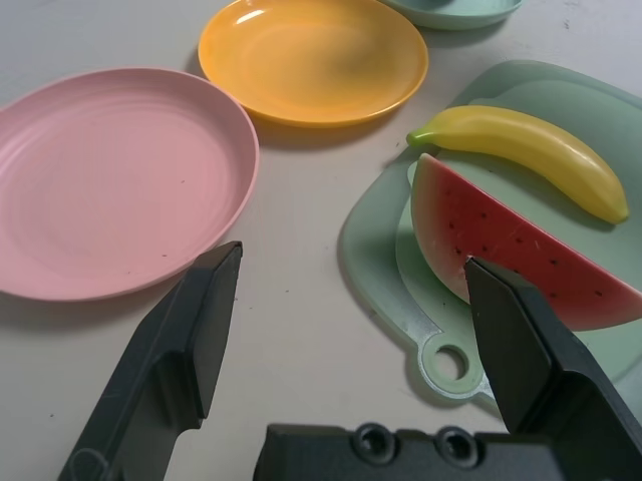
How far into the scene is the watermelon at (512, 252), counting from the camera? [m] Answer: About 0.195 meters.
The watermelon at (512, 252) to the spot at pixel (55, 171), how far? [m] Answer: About 0.296 meters.
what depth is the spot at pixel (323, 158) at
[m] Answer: About 0.297 meters.
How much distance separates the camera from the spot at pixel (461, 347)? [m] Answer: About 0.213 meters.
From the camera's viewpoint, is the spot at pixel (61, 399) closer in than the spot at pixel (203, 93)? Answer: Yes.
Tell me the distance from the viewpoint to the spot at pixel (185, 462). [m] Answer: About 0.187 meters.
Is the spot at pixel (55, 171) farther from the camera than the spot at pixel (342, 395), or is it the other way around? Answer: The spot at pixel (55, 171).
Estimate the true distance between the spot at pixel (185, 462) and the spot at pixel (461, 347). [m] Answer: About 0.151 meters.
